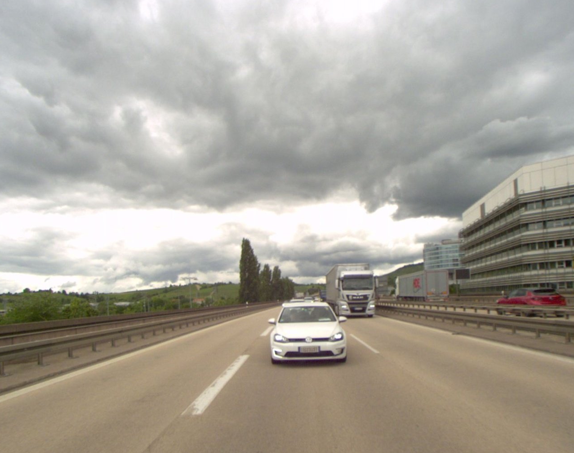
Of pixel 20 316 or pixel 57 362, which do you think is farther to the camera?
pixel 20 316

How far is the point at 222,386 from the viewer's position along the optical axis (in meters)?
7.60

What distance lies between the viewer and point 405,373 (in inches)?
328

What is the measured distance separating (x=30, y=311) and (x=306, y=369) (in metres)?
65.9

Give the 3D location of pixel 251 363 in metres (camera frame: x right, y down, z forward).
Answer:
(-0.92, 3.57, 10.17)

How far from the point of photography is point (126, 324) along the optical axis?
16577mm

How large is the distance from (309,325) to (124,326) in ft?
30.5

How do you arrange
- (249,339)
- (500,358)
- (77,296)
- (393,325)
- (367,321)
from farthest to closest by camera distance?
1. (77,296)
2. (367,321)
3. (393,325)
4. (249,339)
5. (500,358)

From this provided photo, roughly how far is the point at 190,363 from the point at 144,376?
1.75 m

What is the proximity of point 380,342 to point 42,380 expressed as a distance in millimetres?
10326

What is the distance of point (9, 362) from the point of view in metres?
7.95

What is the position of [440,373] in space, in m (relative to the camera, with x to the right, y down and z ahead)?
(3.25, 3.11, 8.27)

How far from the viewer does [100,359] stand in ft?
36.9

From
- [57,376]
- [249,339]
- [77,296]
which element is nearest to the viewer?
[57,376]

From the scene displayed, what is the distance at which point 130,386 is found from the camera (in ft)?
25.4

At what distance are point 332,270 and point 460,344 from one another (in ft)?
72.0

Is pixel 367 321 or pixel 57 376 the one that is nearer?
pixel 57 376

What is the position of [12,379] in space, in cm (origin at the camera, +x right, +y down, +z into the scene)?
(-607, 336, 855)

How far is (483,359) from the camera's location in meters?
9.69

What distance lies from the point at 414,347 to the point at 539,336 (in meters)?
3.49

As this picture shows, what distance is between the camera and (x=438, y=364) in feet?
30.5

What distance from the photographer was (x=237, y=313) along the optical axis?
38140 millimetres

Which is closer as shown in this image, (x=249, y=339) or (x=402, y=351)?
(x=402, y=351)
